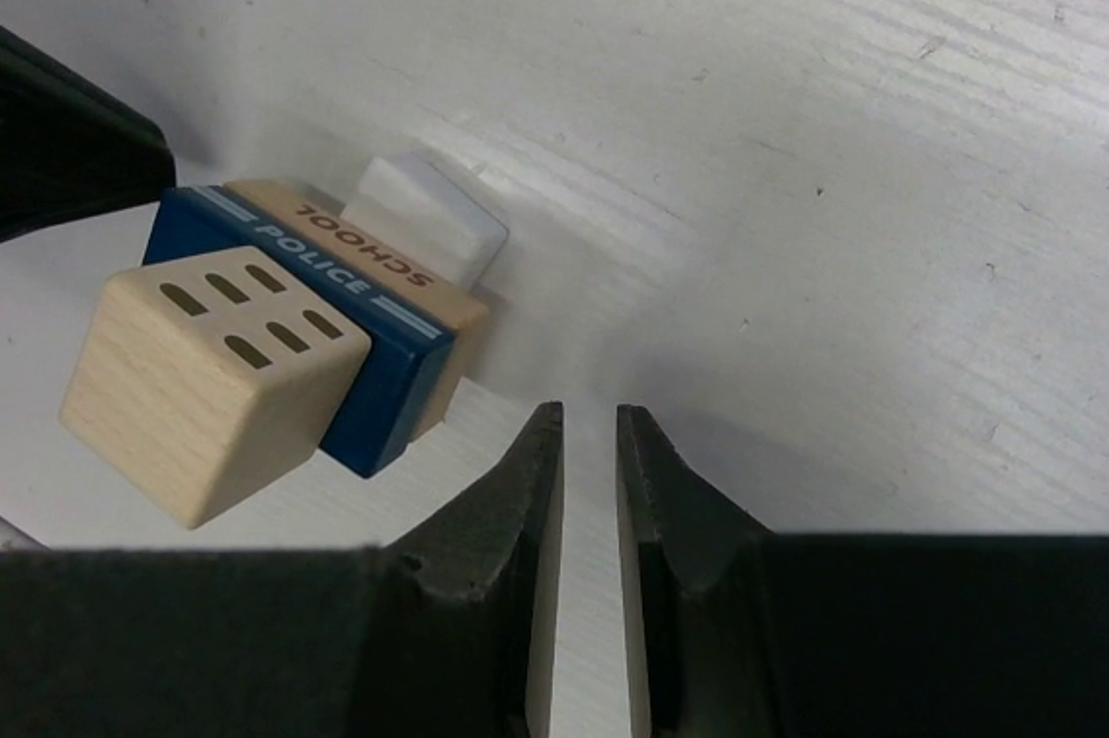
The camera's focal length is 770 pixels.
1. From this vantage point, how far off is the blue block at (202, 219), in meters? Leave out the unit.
0.136
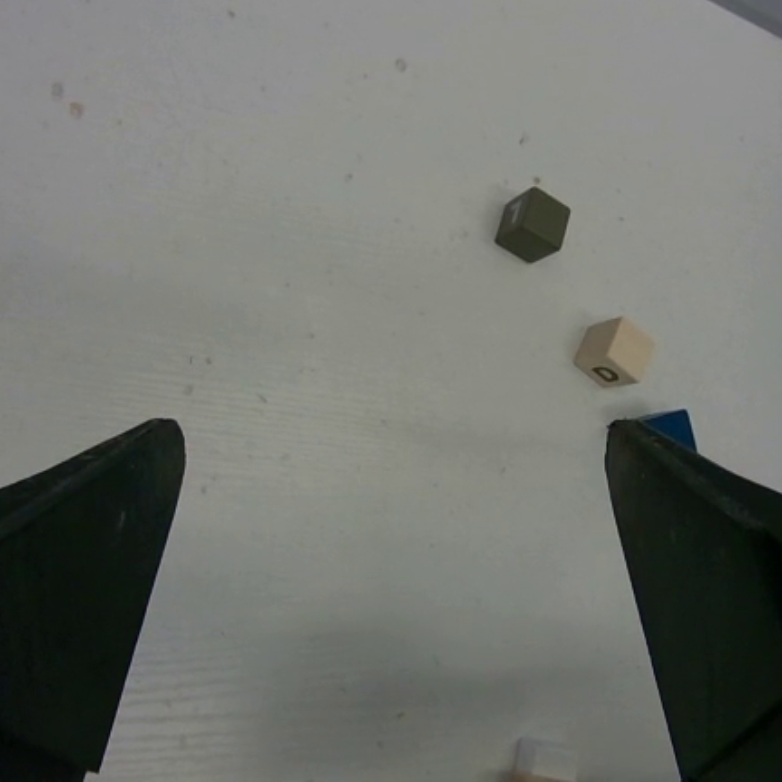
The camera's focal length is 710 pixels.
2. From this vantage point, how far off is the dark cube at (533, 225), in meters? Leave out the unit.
0.403
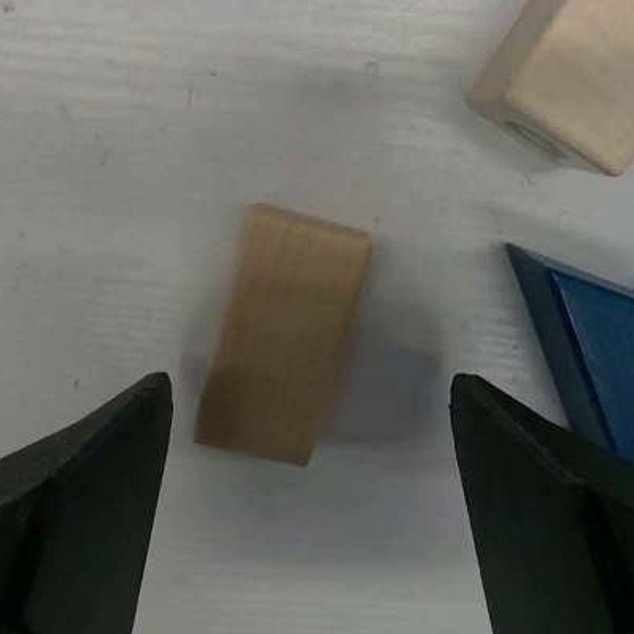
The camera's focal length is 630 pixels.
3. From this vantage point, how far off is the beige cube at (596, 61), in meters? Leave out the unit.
0.114
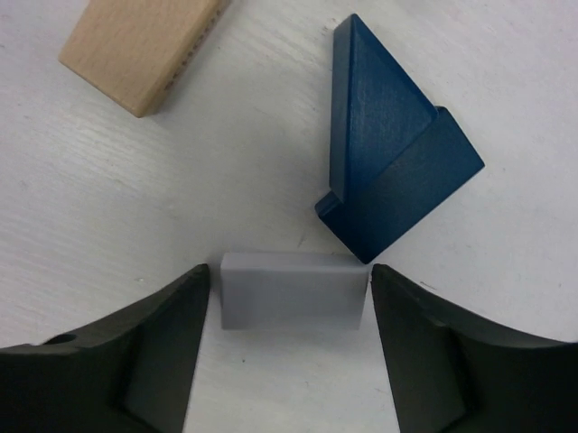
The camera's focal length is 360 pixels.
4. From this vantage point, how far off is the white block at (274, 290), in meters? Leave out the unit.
0.143
